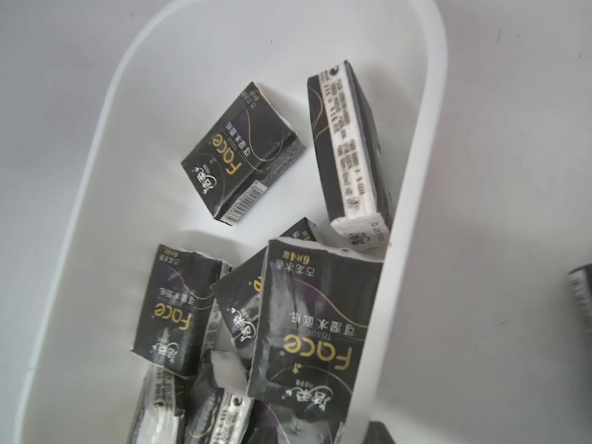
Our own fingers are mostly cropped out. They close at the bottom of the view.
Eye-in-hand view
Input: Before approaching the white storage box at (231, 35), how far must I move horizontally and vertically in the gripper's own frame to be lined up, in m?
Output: Left 0.035 meters, then up 0.114 meters.
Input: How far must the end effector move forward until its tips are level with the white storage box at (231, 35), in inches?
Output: 4.6 inches.
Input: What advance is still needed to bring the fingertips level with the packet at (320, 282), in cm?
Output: 3.3 centimeters.
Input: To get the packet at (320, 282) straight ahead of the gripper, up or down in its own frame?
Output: Up.
